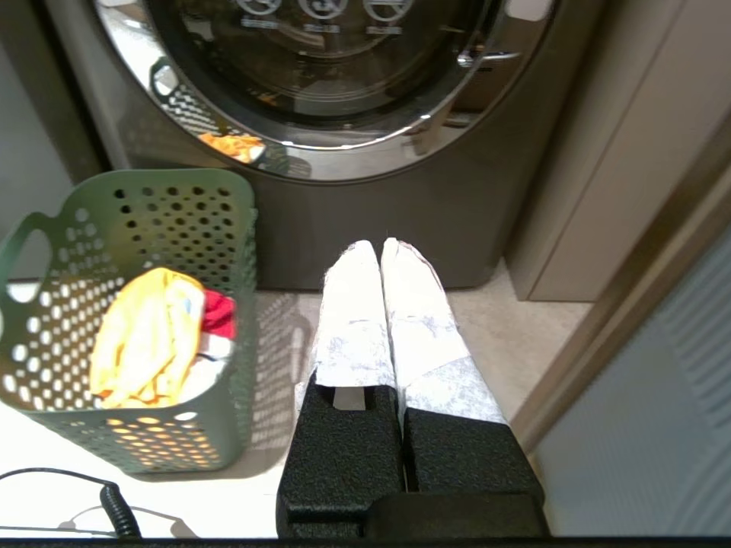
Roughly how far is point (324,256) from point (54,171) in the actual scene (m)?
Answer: 0.438
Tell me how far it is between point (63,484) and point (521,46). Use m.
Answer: 0.850
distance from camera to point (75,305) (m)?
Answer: 0.652
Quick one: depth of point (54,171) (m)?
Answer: 0.726
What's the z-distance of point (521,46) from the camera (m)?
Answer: 0.587
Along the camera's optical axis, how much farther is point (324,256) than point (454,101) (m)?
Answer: 0.208
